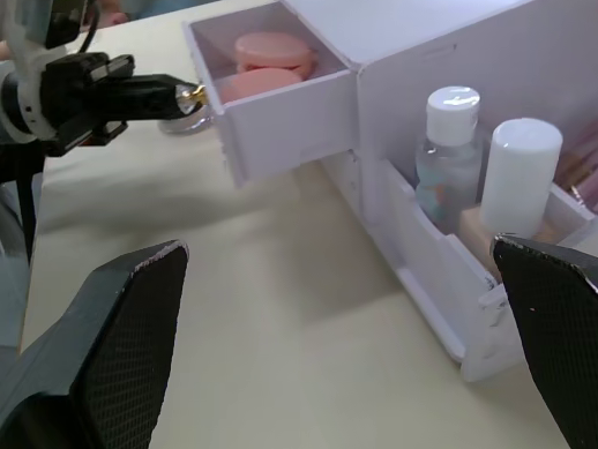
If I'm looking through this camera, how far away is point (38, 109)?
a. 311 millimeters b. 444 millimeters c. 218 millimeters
a
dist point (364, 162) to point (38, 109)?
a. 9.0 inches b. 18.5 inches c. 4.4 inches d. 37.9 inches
a
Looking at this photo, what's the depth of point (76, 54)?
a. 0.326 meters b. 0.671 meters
a
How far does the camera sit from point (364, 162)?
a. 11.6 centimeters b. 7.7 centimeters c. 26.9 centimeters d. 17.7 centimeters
c
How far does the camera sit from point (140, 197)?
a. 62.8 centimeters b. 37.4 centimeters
b
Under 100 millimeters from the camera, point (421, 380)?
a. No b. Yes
a
